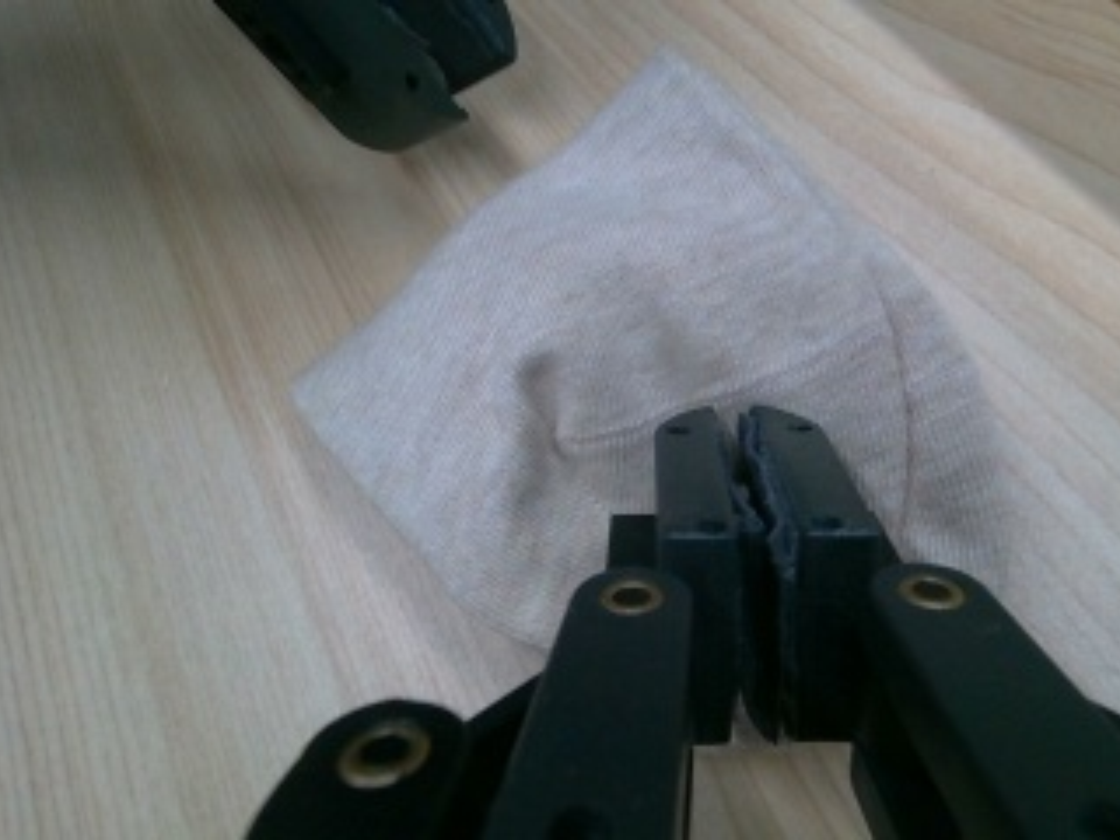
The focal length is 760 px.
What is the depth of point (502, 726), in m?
0.061
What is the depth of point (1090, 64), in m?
0.154
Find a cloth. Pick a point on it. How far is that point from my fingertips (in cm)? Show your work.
Where the fingertips would meet: pixel (726, 478), depth ≈ 11.2 cm
Cloth: pixel (659, 285), depth ≈ 11.0 cm
Forward = object depth − fingertip depth = 11.0 − 11.2 = -0.2 cm
Right of the fingertips ≈ -1.0 cm
Down from the fingertips ≈ -2.8 cm
Total distance = √(forward² + right² + down²) = √((-0.2)² + (-1.0)² + (-2.8)²) = 3.0 cm
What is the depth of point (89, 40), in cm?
19.3
